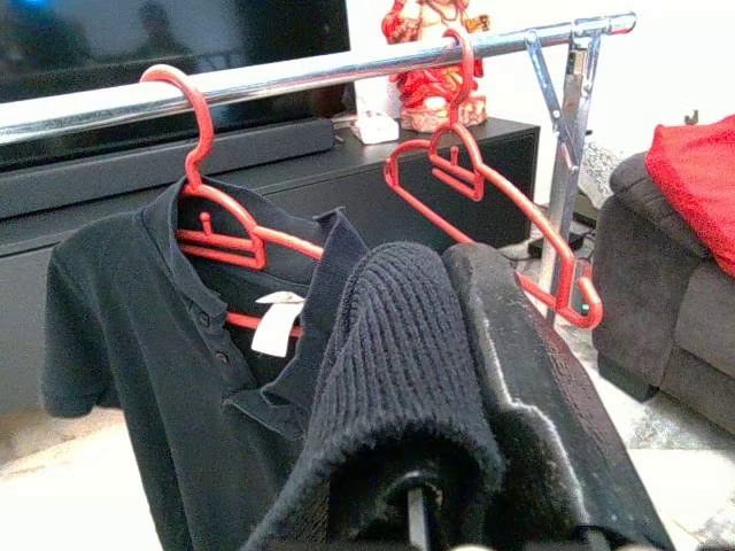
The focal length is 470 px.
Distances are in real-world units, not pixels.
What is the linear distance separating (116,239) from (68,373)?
153mm

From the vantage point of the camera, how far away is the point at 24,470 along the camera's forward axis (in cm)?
100.1

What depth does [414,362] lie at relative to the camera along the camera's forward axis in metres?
0.06

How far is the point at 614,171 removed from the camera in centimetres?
94.4

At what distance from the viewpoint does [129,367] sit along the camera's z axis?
1.274 ft

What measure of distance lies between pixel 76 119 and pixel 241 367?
0.623ft

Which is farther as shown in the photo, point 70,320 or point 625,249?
point 625,249

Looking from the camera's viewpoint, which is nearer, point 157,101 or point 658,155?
point 157,101

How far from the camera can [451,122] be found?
0.42m

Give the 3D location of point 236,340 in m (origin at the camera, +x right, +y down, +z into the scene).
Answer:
(-0.098, 0.052, 0.333)

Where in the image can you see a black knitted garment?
(384, 366)

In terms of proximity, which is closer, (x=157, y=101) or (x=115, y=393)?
(x=157, y=101)

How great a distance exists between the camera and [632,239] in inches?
37.05

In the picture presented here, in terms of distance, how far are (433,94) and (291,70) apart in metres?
0.99

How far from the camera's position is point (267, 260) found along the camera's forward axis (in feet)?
1.00

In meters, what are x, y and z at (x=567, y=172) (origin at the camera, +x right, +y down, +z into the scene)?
(0.218, -0.106, 0.517)

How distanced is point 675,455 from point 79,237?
1.09 metres

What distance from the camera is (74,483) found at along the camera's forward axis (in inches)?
37.98
